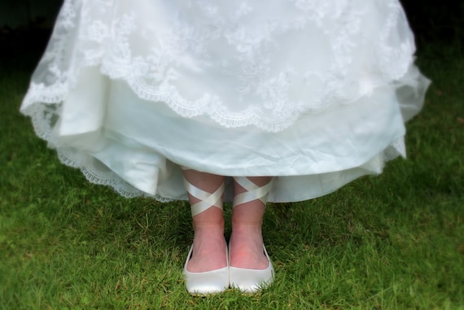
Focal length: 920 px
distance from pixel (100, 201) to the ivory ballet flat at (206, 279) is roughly 0.4 meters
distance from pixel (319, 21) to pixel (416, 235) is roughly 0.6 meters
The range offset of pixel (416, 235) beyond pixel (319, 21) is 0.3 meters.
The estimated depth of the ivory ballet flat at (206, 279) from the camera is 1.7 meters.
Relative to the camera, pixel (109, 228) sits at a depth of 2.0 meters.
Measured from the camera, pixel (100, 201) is 2.1 meters away.
